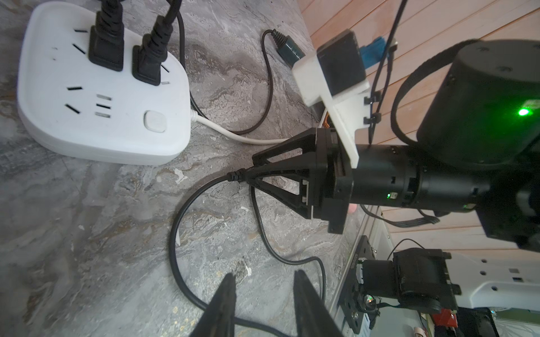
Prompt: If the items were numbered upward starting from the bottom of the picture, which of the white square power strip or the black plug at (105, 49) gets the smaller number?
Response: The white square power strip

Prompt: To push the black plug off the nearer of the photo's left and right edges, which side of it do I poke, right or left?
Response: Right

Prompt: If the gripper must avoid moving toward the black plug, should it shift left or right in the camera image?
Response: Right

